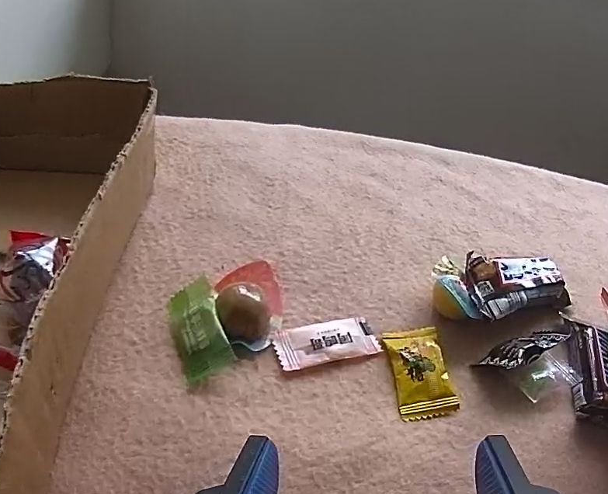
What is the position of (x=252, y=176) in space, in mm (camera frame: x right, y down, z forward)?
(-33, -45, 300)

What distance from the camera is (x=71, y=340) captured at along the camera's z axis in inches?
6.66

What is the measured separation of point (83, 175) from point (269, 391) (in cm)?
18.7

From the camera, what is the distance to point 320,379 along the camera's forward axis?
20.3cm

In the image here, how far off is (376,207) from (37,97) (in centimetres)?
22.7

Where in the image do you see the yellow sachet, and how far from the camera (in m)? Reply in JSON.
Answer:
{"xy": [422, 373], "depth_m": 0.202}

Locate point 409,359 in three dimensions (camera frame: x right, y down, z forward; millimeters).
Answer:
(47, 50, 206)

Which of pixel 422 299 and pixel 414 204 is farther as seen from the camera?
pixel 414 204

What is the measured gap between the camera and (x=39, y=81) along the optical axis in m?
0.25

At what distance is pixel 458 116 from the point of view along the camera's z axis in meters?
0.80

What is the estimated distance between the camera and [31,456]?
0.13 m

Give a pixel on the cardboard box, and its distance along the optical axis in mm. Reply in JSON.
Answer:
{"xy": [92, 303], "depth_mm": 192}

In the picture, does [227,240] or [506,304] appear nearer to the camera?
[506,304]

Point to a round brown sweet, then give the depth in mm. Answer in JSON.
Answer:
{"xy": [243, 307], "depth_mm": 207}

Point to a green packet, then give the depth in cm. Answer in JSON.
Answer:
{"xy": [200, 330], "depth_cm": 20.1}

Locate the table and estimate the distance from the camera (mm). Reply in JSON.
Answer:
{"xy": [464, 179], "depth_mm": 339}

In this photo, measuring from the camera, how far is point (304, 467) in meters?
0.17

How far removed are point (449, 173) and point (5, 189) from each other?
308mm

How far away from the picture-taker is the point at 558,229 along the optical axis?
31.7 centimetres

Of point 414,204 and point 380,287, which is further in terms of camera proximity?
point 414,204

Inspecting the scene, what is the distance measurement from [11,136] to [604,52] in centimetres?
88.4

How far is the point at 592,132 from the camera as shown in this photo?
32.01 inches

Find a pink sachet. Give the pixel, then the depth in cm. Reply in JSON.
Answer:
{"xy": [326, 342], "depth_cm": 21.2}
